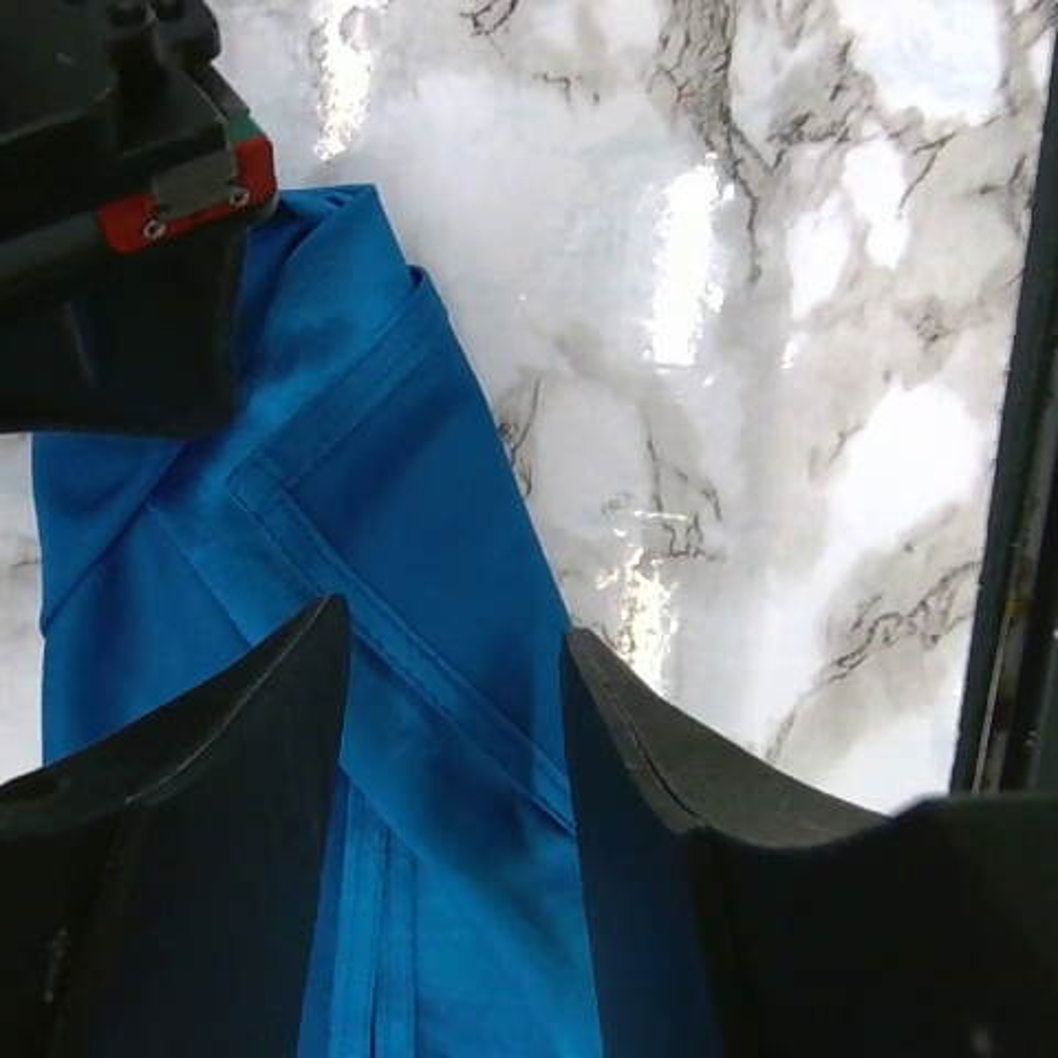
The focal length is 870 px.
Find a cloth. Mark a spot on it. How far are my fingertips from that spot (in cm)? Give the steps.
Where the fingertips would meet: at (444, 648), depth ~ 14.9 cm
Cloth: at (360, 483), depth ~ 17.1 cm
Forward = object depth - fingertip depth = 17.1 - 14.9 = 2.2 cm
Right of the fingertips ~ -1.8 cm
Down from the fingertips ~ -3.0 cm
Total distance = sqrt(forward**2 + right**2 + down**2) = sqrt(2.2**2 + (-1.8)**2 + (-3.0)**2) = 4.1 cm
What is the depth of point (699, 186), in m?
0.187
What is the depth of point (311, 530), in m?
0.168
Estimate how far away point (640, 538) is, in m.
0.193
